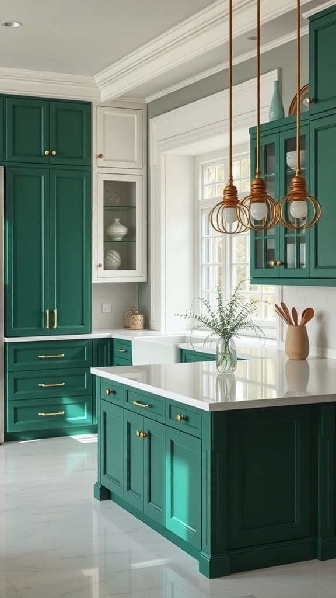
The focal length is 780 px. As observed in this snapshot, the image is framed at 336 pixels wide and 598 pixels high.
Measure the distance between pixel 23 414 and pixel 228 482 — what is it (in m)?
3.31

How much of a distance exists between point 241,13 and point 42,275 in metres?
2.83

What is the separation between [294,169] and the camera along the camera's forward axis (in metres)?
4.48

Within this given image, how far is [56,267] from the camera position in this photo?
258 inches

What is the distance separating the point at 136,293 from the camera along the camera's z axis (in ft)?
23.6

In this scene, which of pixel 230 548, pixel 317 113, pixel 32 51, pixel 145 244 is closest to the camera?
pixel 230 548

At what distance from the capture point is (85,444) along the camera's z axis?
248 inches

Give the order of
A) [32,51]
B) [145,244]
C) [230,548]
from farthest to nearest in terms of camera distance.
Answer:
[145,244]
[32,51]
[230,548]

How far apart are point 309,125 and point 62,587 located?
8.93ft

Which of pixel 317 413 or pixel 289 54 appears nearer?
pixel 317 413

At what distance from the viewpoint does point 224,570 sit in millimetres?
3445

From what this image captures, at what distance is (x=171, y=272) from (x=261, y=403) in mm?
3471

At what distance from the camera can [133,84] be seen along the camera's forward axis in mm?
6172

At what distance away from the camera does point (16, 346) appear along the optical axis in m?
6.37

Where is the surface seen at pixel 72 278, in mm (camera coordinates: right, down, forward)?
(-811, -176, 6605)

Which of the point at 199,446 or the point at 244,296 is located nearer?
the point at 199,446

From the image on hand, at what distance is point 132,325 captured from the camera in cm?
683

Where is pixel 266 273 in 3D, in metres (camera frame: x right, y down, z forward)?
(0.60, -0.16, 4.77)

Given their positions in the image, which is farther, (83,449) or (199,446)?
(83,449)

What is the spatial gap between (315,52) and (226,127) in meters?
1.47

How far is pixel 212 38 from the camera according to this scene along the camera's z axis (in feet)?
16.4

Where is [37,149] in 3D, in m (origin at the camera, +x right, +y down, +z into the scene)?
(-1.08, -1.24, 6.46)

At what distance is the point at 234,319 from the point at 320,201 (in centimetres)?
86
